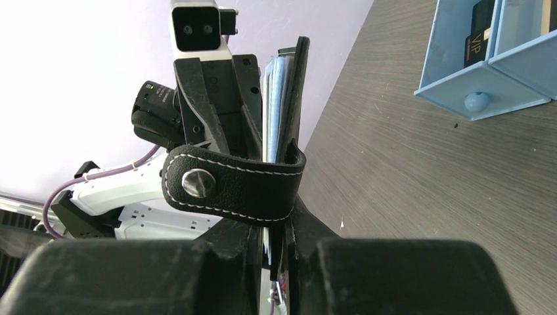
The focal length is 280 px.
To get the metal snap stud over to the black VIP card, would it have to go right or left in the image?
Right
right or left: where does the metal snap stud have to go to get to the blue tray located at [460, 85]?
Right
With respect to the camera, is the black VIP card moved farther or closer when it's brought to the metal snap stud?
Closer
For grasp planning: is the width of the metal snap stud less than 3 cm?
Yes
